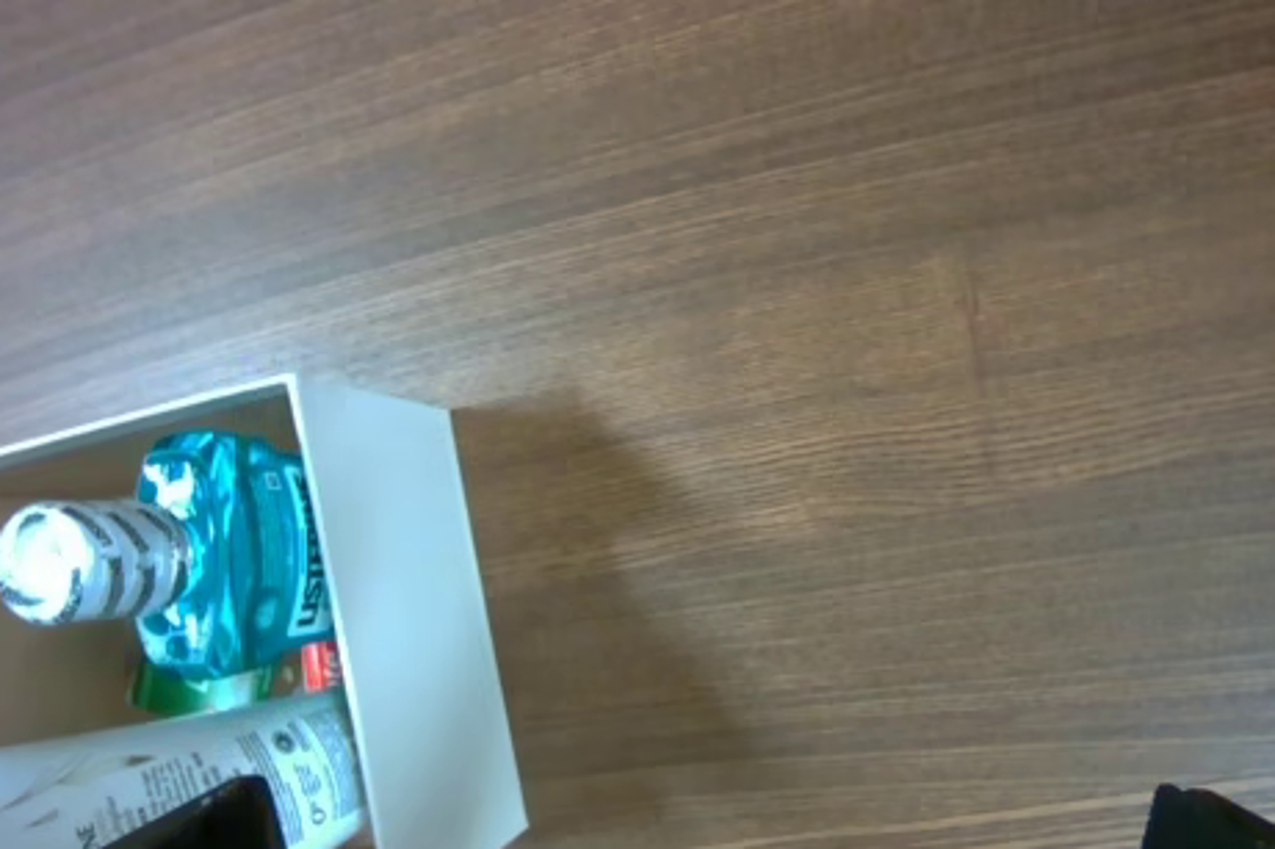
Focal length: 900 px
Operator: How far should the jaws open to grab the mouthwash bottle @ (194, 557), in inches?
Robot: ~2.3 in
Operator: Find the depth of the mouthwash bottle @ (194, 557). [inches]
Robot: ~10.1 in
